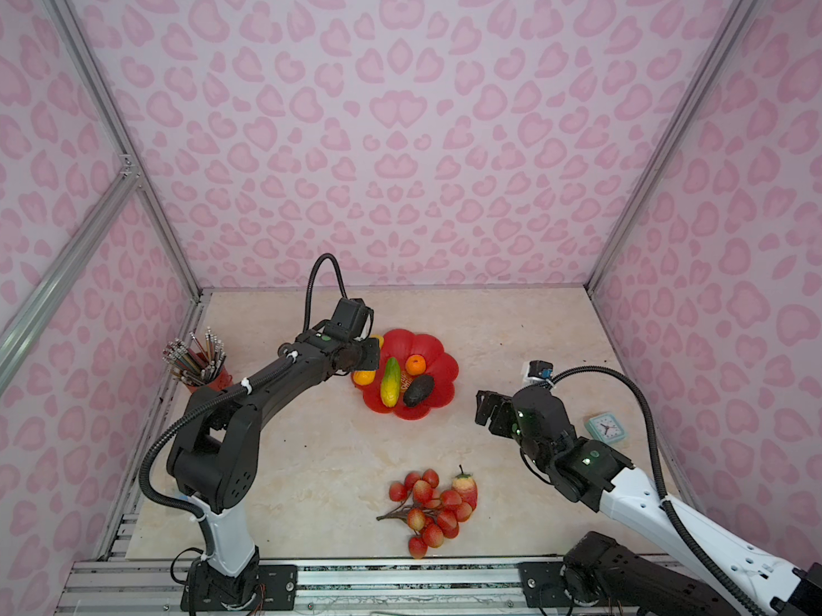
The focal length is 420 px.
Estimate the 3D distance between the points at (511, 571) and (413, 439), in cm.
30.8
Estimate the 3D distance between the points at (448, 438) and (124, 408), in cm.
73.9
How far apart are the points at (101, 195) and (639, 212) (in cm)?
124.4
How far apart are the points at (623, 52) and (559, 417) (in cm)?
72.8
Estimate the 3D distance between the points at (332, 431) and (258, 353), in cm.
30.9
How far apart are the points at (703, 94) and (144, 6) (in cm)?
107.7
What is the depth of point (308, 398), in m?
1.013
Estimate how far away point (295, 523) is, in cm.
82.8
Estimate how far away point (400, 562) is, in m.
0.783
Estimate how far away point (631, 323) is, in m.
1.107
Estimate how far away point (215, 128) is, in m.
0.912
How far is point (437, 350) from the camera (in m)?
1.047
